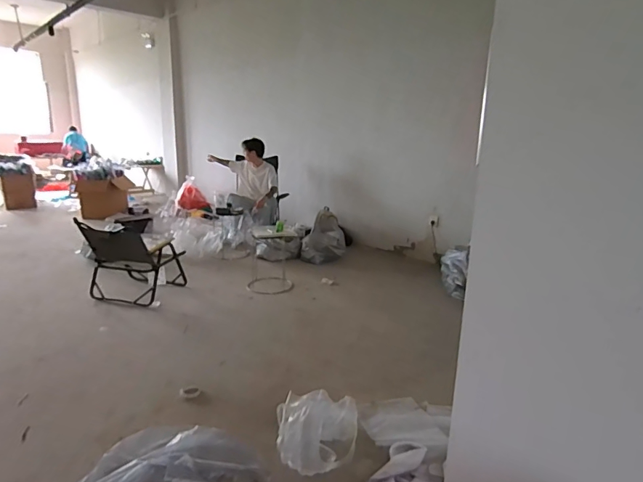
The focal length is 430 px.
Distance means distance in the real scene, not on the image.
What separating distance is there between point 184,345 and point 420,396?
1.38 metres

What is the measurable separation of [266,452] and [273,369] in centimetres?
67.5

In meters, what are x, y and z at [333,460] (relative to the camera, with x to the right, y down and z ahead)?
(0.045, 0.837, 1.636)

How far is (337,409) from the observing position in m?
1.74

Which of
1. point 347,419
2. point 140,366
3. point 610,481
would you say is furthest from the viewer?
point 140,366

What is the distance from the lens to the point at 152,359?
7.793ft

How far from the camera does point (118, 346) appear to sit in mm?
2516

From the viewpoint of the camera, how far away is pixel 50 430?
185.0 cm

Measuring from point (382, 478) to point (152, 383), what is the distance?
122.0 cm

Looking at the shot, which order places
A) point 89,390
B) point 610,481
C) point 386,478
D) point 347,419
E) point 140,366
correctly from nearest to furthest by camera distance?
point 610,481
point 386,478
point 347,419
point 89,390
point 140,366

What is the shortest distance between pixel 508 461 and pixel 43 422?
6.212 ft

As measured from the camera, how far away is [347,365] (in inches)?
96.25

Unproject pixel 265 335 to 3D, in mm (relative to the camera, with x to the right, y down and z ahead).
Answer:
(-356, 599, 2737)

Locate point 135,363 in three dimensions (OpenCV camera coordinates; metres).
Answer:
(-1.008, 0.663, 2.344)

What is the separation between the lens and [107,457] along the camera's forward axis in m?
1.43

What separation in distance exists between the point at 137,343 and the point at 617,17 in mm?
2623

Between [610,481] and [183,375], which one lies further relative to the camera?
[183,375]

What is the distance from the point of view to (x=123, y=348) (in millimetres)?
2501

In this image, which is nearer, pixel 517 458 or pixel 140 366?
pixel 517 458

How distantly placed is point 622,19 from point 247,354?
2255 mm

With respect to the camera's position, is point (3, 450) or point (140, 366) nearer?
point (3, 450)

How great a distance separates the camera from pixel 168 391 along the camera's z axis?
2085 mm

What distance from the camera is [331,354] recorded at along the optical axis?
2.58 metres
